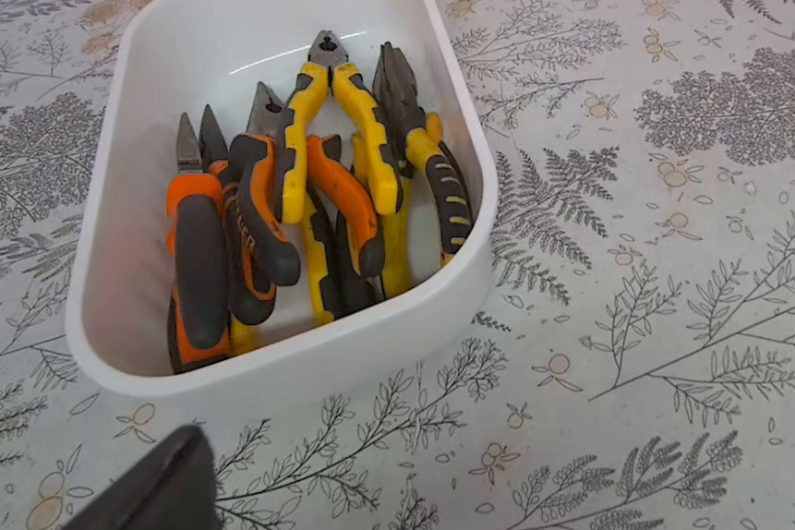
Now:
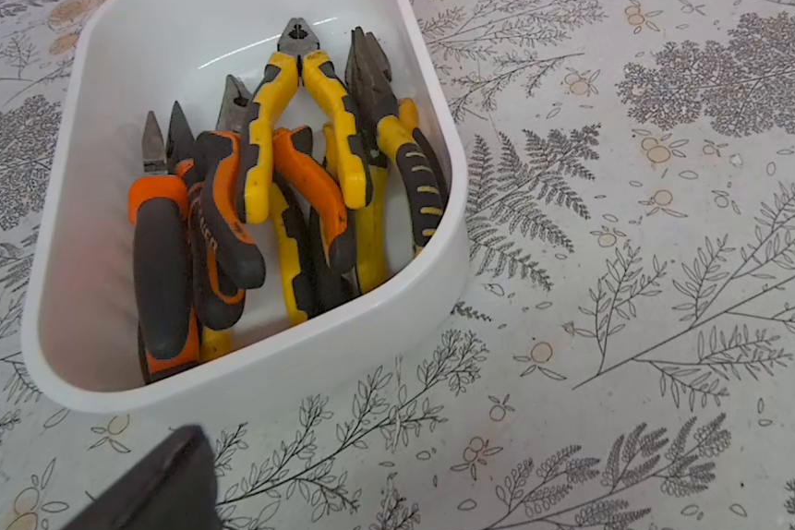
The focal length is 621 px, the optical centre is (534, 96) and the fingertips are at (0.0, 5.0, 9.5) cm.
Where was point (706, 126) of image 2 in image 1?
[721, 154]
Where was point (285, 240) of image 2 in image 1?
[313, 243]
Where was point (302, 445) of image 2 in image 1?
[324, 443]
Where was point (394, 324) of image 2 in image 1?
[417, 329]
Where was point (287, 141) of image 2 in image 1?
[318, 147]
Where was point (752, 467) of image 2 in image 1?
[762, 484]
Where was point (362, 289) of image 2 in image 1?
[387, 294]
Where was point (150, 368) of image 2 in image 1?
[182, 359]
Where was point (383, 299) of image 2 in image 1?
[408, 305]
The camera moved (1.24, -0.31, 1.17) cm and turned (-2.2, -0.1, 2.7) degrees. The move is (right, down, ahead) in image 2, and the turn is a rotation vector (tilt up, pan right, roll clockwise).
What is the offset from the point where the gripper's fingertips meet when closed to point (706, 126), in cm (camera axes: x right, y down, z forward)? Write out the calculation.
In image 1: (721, 154)
Lens distortion: small
With the camera's turn undone = (721, 154) rotated by (2.2, 0.1, -2.7) degrees = (724, 121)
Parallax in x = 724 - 706 = 18 px
Pixels from centre = 724 - 534 = 190 px
Depth = (focal length * move right - pixels from centre * move ahead) / parallax = (621 * 1.24 - 190 * 1.17) / 18 = (770.04 - 222.3) / 18 = 547.74 / 18 = 30.4 cm
Right of the camera = (x - centre x) * depth / focal length = (706 - 534) * 30.4 / 621 = 8.4 cm
Down from the camera = (y - centre y) * depth / focal length = (126 - 96) * 30.4 / 621 = 1.5 cm
From the fingertips = (right, down, depth) - fingertips = (8.4, 1.5, 30.4) - (0.0, 5.0, 9.5) = (8.4, -3.5, 20.9) cm
Between the fingers? no
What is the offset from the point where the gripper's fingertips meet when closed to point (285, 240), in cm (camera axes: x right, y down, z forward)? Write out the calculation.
In image 1: (313, 243)
Lens distortion: small
With the camera's turn undone = (313, 243) rotated by (2.2, 0.1, -2.7) degrees = (323, 228)
Parallax in x = 323 - 285 = 38 px
Pixels from centre = 323 - 534 = -211 px
Depth = (focal length * move right - pixels from centre * move ahead) / parallax = (621 * 1.24 - (-211) * 1.17) / 38 = (770.04 - (-246.87)) / 38 = 1016.91 / 38 = 26.8 cm
Right of the camera ≈ -10.7 cm
Down from the camera ≈ 5.8 cm
From the fingertips = (right, down, depth) - fingertips = (-10.7, 5.8, 26.8) - (0.0, 5.0, 9.5) = (-10.7, 0.8, 17.3) cm
Between the fingers? no
